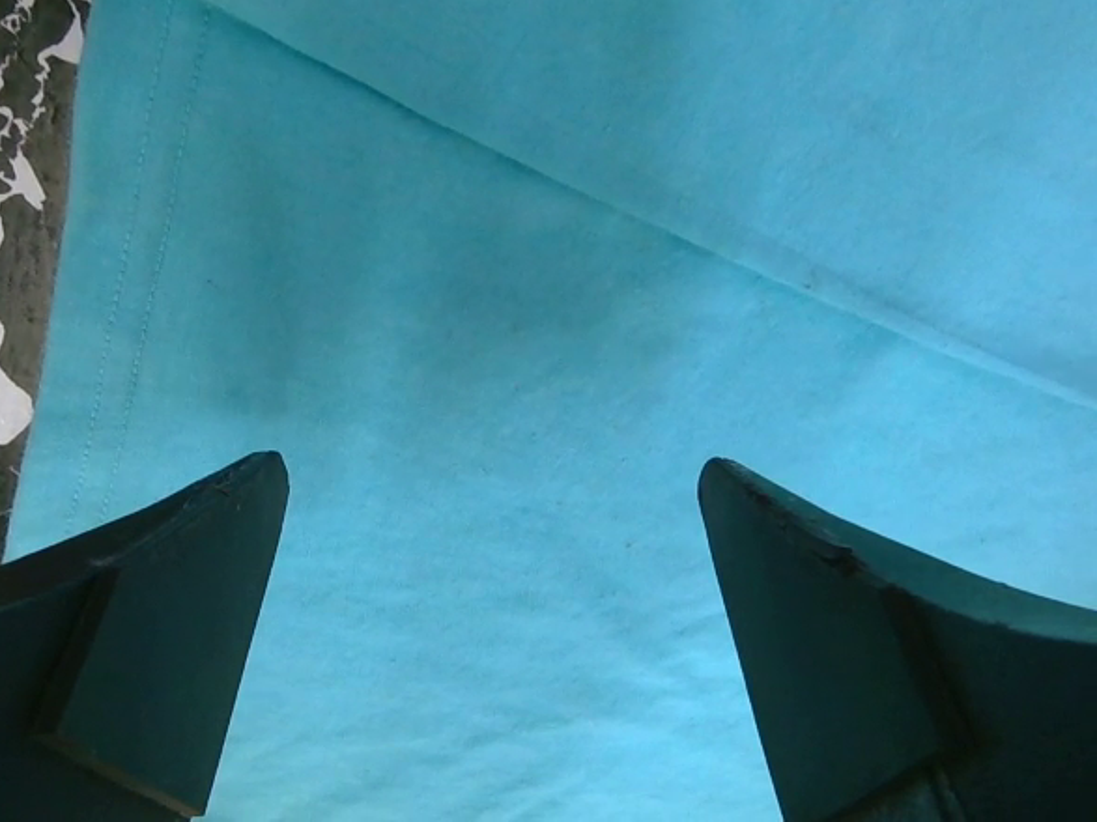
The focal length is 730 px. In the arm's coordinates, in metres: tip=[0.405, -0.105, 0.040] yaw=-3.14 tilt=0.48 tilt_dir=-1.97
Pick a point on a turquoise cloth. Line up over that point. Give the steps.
Turquoise cloth: at (496, 368)
Where the gripper would land: (471, 414)
Gap right in the image ≈ 0.006 m
Gap up in the image ≈ 0.011 m
Image right, in the arm's axes = (cos(yaw), sin(yaw)) = (cos(-3.14), sin(-3.14)) = (-1.000, -0.002)
Image up, in the arm's axes = (-sin(yaw), cos(yaw)) = (0.002, -1.000)
Move = gap right · image right + gap up · image up = 0.006 · (-1.000, -0.002) + 0.011 · (0.002, -1.000) = (-0.006, -0.011) m
Target = tip + move = (0.405, -0.105) + (-0.006, -0.011) = (0.399, -0.116) m
Length of the move = √((-0.006)² + (-0.011)²) = 0.013 m
Lined up before the move (within 0.02 m)? 0.013 < 0.02, so yes
